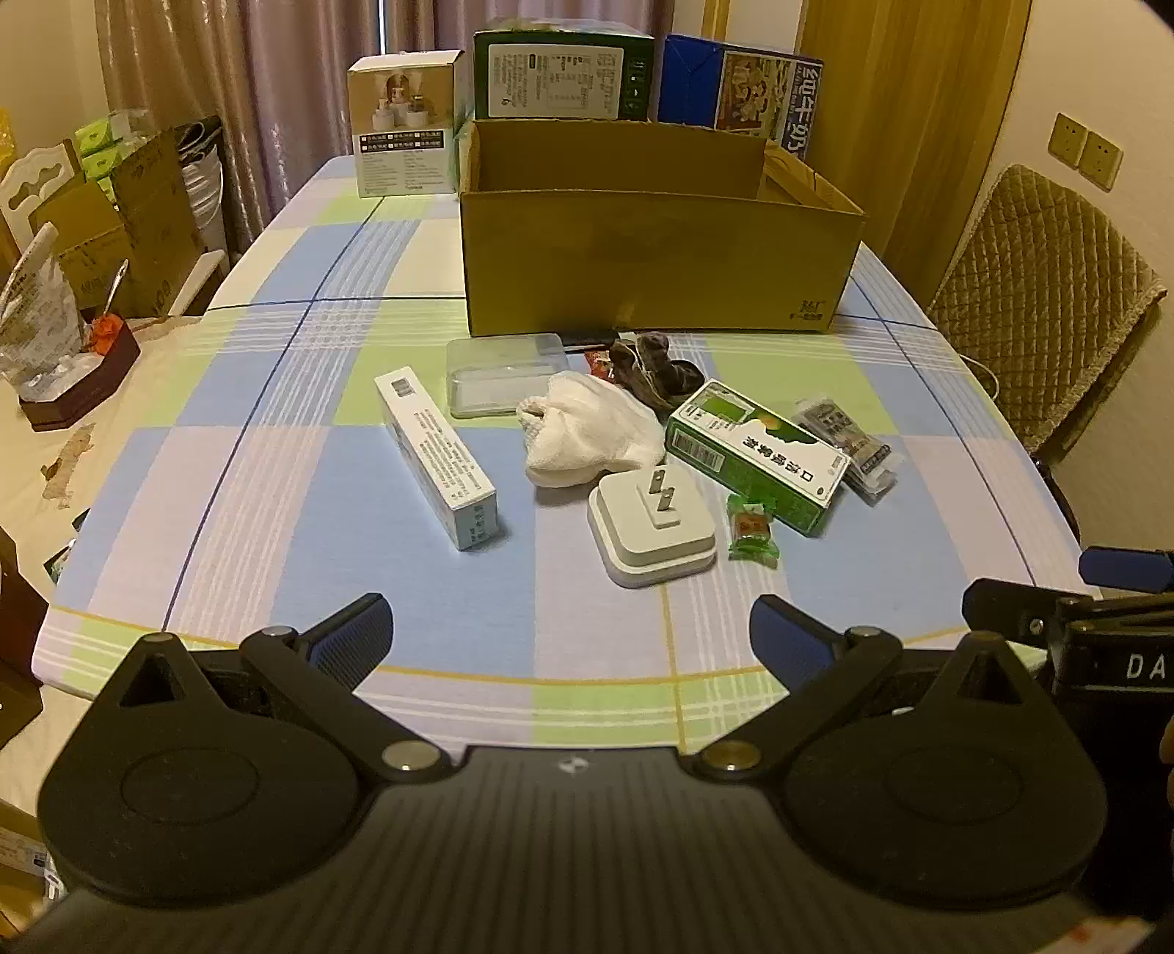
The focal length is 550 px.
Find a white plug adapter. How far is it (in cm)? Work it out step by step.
Pixel: (652, 525)
Edges: (594, 539), (708, 509)
Size in pixels = √((708 − 594)² + (539 − 509)²) = 118 px
Physical size ≈ 6.5 cm
Depth = focal length × physical size ÷ size in pixels = 550 × 6.5 ÷ 118 = 30.3 cm
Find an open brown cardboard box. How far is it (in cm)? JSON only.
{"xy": [646, 257], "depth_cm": 39.5}
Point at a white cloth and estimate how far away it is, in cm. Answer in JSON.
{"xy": [587, 434], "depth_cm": 31.3}
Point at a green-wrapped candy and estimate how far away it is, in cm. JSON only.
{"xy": [749, 529], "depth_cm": 30.7}
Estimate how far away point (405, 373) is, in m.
0.34
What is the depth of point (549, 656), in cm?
26.4
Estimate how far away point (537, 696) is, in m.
0.25
